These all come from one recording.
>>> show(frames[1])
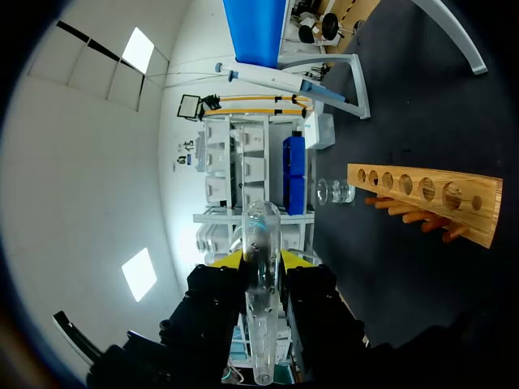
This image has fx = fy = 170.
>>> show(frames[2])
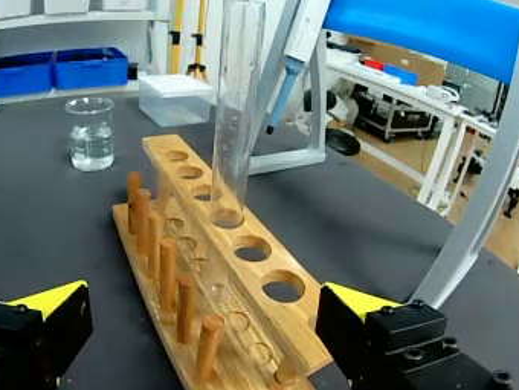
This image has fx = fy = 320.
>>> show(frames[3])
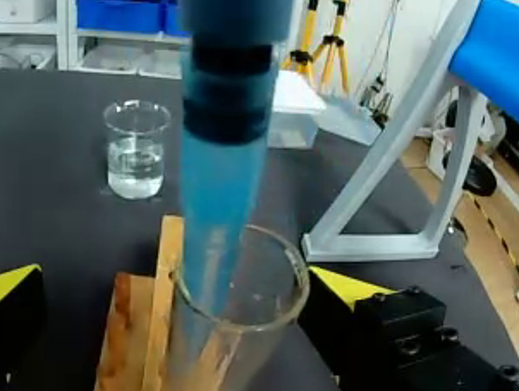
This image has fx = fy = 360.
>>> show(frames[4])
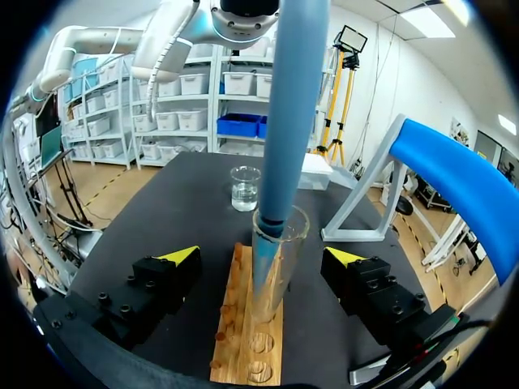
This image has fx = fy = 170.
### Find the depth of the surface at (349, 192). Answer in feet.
1.6

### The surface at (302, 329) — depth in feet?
0.6

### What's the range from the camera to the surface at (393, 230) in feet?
4.7

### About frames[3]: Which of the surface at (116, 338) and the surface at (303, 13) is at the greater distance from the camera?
surface at (303, 13)

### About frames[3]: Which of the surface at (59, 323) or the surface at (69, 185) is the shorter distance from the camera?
surface at (59, 323)

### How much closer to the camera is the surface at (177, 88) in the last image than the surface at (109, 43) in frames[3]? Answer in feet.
1.1

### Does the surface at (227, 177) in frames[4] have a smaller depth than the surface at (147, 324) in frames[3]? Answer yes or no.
no

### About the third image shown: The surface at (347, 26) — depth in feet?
7.2

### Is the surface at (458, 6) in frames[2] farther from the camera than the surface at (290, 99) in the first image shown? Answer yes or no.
no

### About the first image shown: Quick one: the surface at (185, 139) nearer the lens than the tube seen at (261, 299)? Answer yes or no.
no

